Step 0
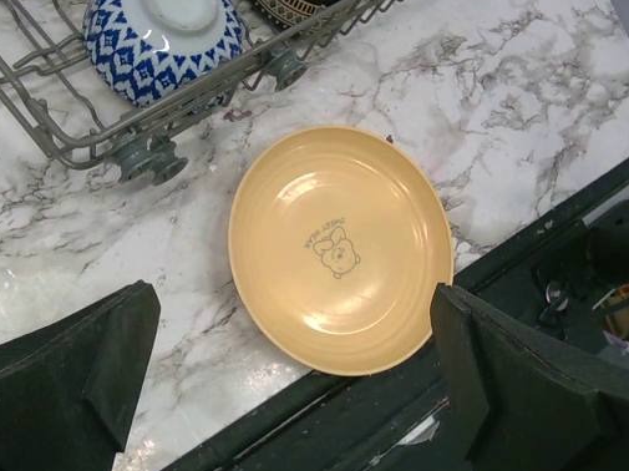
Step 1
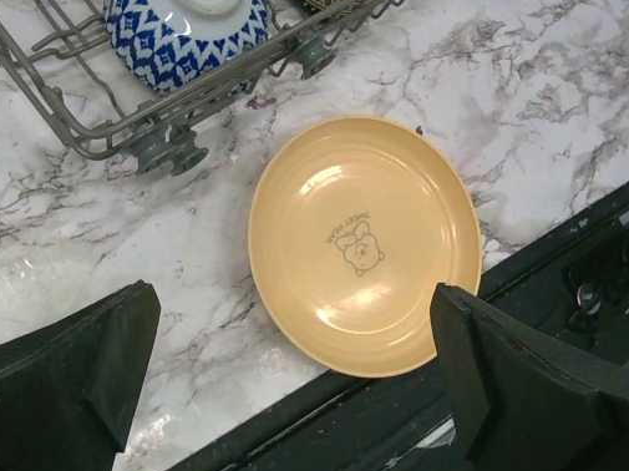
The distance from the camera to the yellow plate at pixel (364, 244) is 15.6 inches.
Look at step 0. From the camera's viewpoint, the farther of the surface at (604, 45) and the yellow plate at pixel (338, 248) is the surface at (604, 45).
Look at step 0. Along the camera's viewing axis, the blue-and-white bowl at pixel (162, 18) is 12.5 inches out.
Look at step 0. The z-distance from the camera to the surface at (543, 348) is 3.6 inches.
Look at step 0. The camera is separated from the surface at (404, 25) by 19.5 inches.
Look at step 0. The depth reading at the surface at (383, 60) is 18.6 inches.
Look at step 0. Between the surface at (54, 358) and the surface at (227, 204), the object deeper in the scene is the surface at (227, 204).
